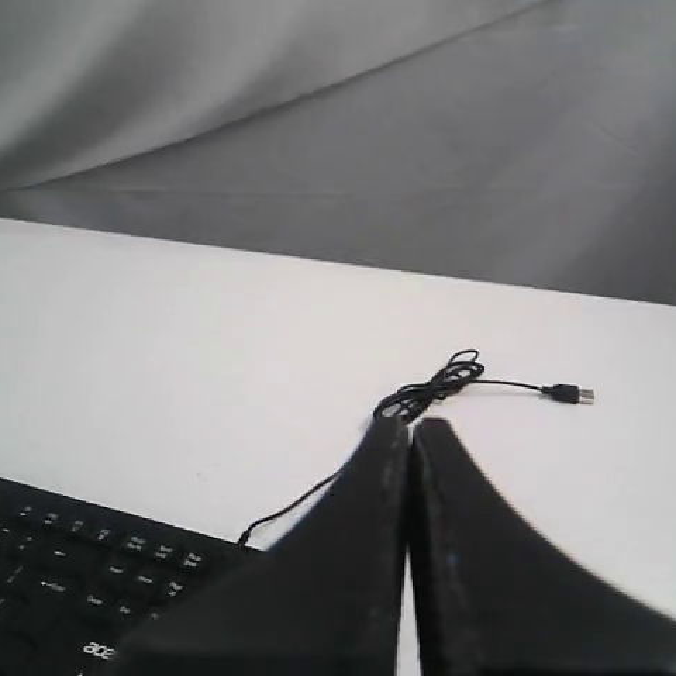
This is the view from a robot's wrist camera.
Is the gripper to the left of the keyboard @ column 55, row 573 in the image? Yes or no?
no

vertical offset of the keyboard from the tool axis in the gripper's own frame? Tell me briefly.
Approximately 211 millimetres down.

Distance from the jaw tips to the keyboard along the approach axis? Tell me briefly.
The keyboard: 227 millimetres.

